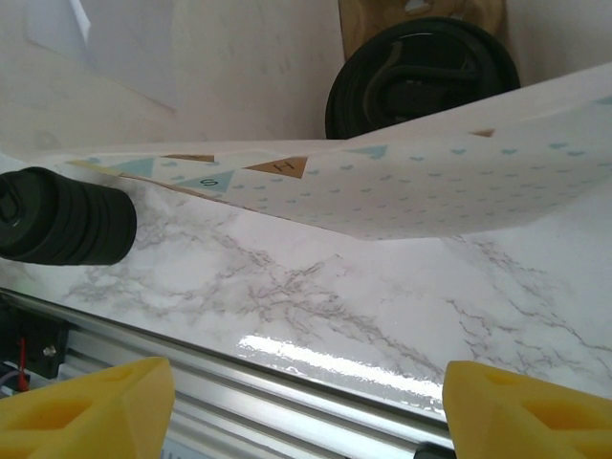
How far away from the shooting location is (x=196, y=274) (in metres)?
0.377

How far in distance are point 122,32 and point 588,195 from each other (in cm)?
28.2

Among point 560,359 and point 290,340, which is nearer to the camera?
point 560,359

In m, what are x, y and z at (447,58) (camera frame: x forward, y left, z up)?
(0.160, -0.060, 0.074)

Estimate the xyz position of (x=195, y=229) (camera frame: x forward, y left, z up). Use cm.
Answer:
(38.1, 11.2, 0.3)

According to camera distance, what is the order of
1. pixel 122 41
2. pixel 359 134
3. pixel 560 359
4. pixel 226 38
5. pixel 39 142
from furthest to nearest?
pixel 560 359
pixel 359 134
pixel 226 38
pixel 122 41
pixel 39 142

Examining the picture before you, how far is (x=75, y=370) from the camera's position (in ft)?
1.453

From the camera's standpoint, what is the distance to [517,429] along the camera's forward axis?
62 mm

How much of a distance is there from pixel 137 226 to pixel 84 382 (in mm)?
369

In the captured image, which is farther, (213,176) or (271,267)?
(271,267)

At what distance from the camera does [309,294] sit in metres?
0.326

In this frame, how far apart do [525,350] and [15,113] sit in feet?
0.977

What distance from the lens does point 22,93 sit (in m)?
0.070

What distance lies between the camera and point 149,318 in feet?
1.309

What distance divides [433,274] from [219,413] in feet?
0.776

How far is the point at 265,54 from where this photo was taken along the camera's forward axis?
0.168 meters

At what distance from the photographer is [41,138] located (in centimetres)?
7.1

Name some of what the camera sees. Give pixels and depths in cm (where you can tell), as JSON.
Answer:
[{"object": "bag", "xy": [430, 182]}, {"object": "takeout coffee", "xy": [421, 72], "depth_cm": 16.3}]
